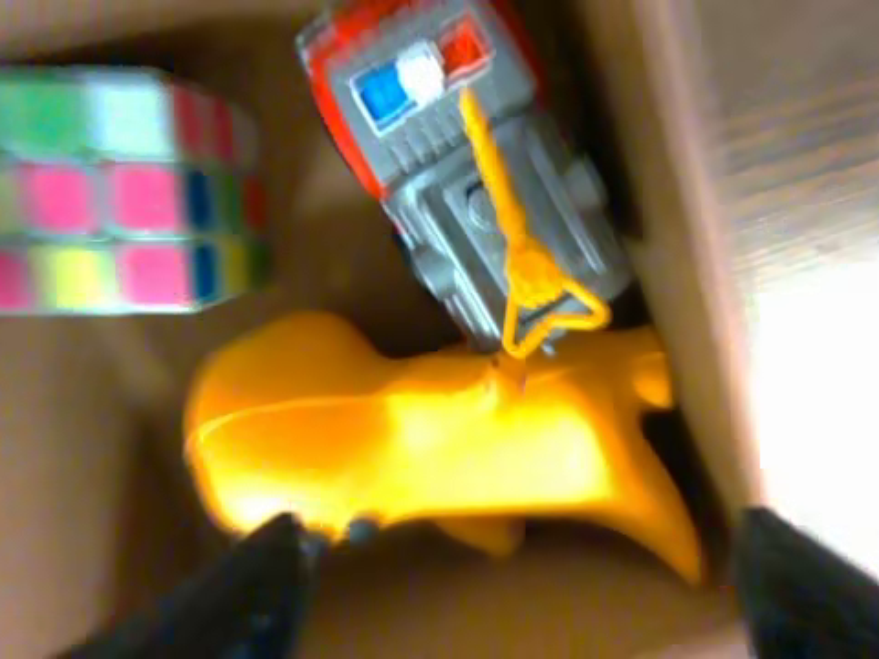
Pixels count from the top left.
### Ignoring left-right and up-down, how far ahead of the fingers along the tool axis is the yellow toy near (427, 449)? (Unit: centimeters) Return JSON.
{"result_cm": 5.7}

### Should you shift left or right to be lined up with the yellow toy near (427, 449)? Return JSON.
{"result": "left"}

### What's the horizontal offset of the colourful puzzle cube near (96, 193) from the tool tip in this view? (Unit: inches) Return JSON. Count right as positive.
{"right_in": -4.1}

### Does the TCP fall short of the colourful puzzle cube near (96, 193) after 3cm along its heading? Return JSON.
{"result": true}

